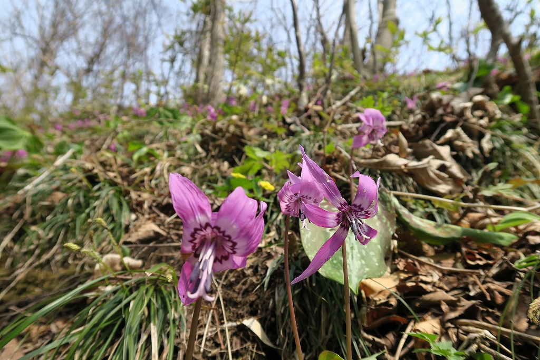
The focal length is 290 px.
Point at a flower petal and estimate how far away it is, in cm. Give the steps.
Location: (189, 209)
Endpoints: (182, 176), (196, 248)
Size in the image = sqrt((196 - 182)^2 + (248 - 176)^2) = 73 px
Physical size ≈ 4.0 cm
Depth = focal length * physical size / size in the image = 290 * 4.0 / 73 = 15.9 cm
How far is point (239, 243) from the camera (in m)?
0.162
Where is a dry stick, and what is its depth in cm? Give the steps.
Location: (463, 204)
Endpoints: (389, 192), (537, 208)
Size in the image = sqrt((537 - 389)^2 + (208 - 192)^2) = 149 px
Physical size ≈ 15.0 cm
Depth = focal length * physical size / size in the image = 290 * 15.0 / 149 = 29.2 cm
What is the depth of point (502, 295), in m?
0.260
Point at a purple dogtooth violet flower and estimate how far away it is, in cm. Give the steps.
Location: (342, 215)
Endpoints: (304, 278), (354, 173)
Size in the image = sqrt((354 - 304)^2 + (278 - 173)^2) = 116 px
Physical size ≈ 7.4 cm
Depth = focal length * physical size / size in the image = 290 * 7.4 / 116 = 18.5 cm
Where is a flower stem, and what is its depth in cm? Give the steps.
Location: (289, 291)
Endpoints: (287, 215), (298, 359)
Size in the image = sqrt((298 - 287)^2 + (359 - 215)^2) = 144 px
Physical size ≈ 10.2 cm
Depth = focal length * physical size / size in the image = 290 * 10.2 / 144 = 20.5 cm
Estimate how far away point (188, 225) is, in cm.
15.7
